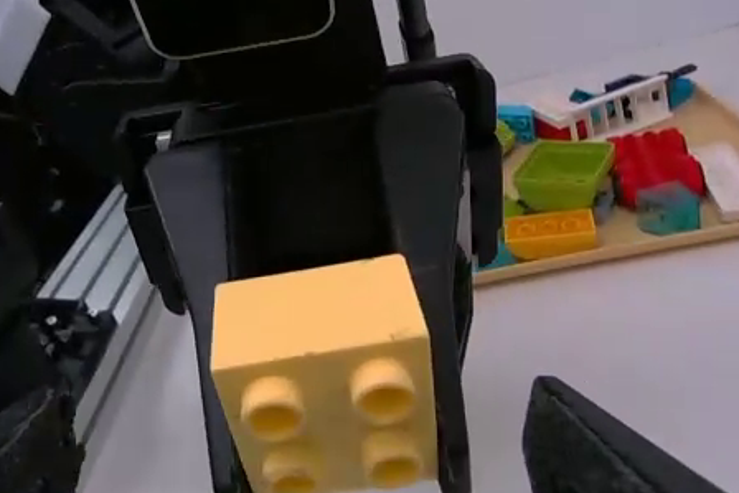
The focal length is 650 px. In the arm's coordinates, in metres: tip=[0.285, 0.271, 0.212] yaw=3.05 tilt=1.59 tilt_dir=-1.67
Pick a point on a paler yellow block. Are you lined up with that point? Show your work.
Paler yellow block: pixel (320, 368)
Spot straight below the gripper: (300, 416)
Offset right in the picture ≈ 0.005 m
Offset up in the picture ≈ -0.001 m
Picture right, in the arm's axes = (cos(yaw), sin(yaw)) = (cos(3.05), sin(3.05)) = (-0.996, 0.091)
Picture up, in the arm's axes = (-sin(yaw), cos(yaw)) = (-0.091, -0.996)
Move = offset right · picture right + offset up · picture up = 0.005 · (-0.996, 0.091) + (-0.001) · (-0.091, -0.996) = (-0.005, 0.001) m
Goal = tip + move = (0.285, 0.271) + (-0.005, 0.001) = (0.280, 0.272) m
Distance to move = √((-0.005)² + 0.001²) = 0.005 m
Lined up (within 0.02 m)? 0.005 < 0.02, so yes
